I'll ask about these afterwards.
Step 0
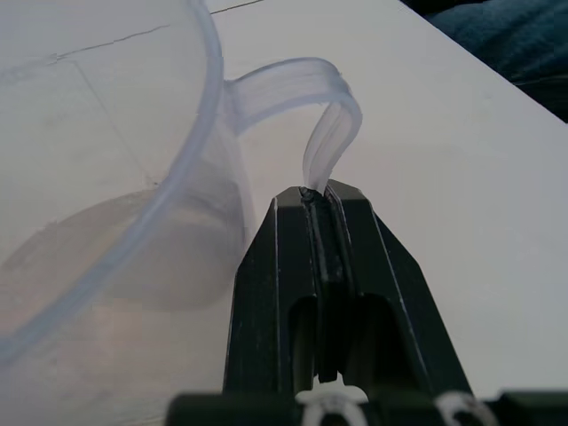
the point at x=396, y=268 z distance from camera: 62mm
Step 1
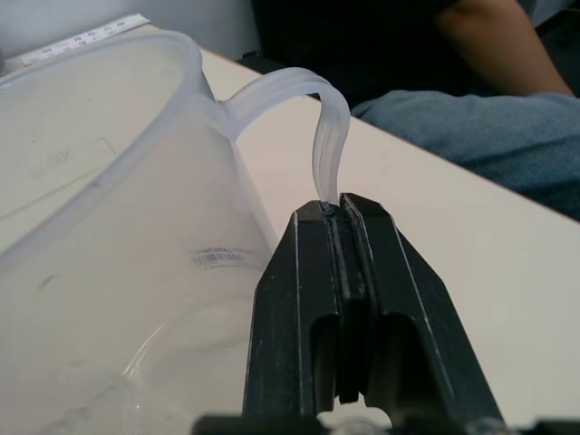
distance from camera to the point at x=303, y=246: 67mm
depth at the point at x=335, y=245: 68mm
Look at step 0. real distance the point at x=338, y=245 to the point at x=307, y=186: 22mm
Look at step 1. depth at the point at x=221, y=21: 806mm
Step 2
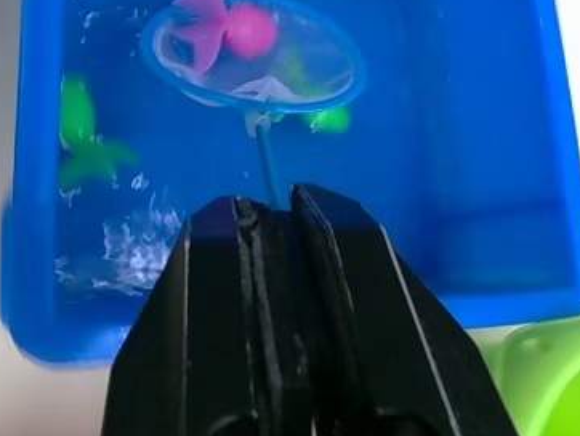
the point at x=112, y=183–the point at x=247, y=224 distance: 144mm
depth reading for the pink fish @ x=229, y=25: 218mm
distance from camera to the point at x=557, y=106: 220mm
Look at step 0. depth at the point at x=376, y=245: 64mm
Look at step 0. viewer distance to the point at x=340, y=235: 64mm
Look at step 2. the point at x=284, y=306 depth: 67mm
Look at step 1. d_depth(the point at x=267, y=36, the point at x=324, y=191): 694mm
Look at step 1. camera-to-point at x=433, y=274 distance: 64mm
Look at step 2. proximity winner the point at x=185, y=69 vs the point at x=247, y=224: The point at x=247, y=224
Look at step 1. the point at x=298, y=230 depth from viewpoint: 71mm
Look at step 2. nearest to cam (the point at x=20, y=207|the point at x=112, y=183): The point at x=20, y=207
